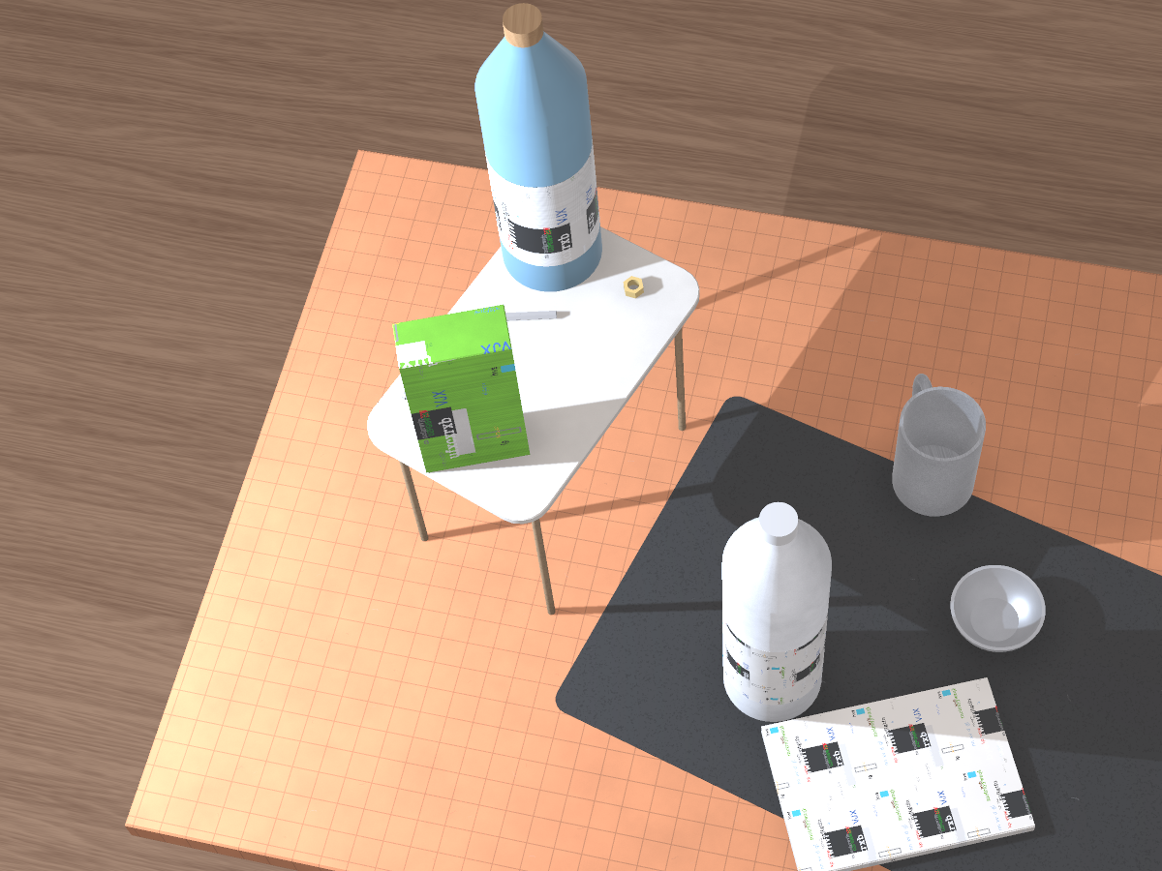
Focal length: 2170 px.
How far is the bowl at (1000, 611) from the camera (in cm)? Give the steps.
Actual size ≈ 8.1 cm
Endpoints: (964, 575), (1029, 640)
Size in pixels = √((1029 - 964)² + (640 - 575)²) = 92 px
Distance from the camera = focal length × actual size / size in pixels = 2170 × 8.1 / 92 = 191.1 cm
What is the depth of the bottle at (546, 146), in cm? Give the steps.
Actual size ≈ 8.6 cm
Endpoints: (485, 152), (592, 142)
Size in pixels = √((592 - 485)² + (152 - 142)²) = 107 px
Distance from the camera = focal length × actual size / size in pixels = 2170 × 8.6 / 107 = 174.4 cm
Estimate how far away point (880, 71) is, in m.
3.294
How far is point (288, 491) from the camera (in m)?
2.069
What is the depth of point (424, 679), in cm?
196.6
